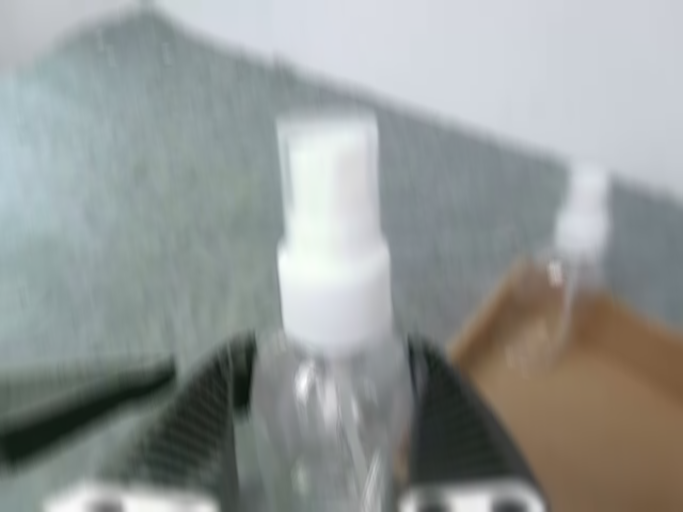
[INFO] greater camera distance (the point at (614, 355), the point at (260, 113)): point at (260, 113)
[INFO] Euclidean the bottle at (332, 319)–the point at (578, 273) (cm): 25
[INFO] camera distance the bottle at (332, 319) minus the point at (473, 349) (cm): -25
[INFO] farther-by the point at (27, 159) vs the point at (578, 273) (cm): 20
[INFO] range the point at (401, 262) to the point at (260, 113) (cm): 26
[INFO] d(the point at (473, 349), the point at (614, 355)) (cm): 11
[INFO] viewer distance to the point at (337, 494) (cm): 12
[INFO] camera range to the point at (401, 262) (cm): 43
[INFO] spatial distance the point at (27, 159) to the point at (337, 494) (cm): 54
